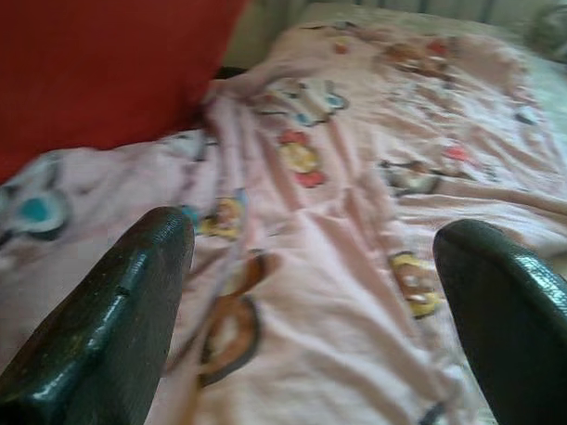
For this image, determine the depth of point <373, 385>. Report lengths in cm. Digits only.
31.1
Range to point <474, 353>? Report lengths in cm. Digits only.
8.3
How far apart are point <373, 385> and point <191, 131> in real space, point to point? Report lengths in cm. Digits only.
47.6
